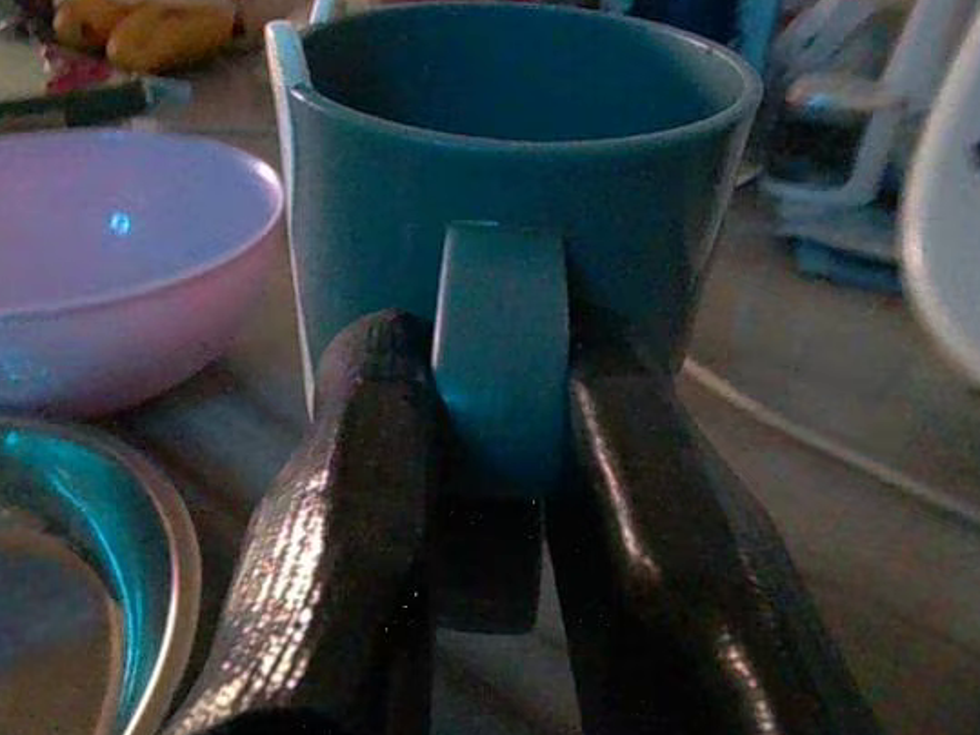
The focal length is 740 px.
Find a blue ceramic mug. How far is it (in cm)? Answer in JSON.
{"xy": [511, 171], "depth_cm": 8.6}
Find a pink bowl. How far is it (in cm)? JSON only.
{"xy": [62, 271], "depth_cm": 27.0}
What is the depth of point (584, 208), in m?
0.089
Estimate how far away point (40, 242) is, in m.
0.270
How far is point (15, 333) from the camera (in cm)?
18.0
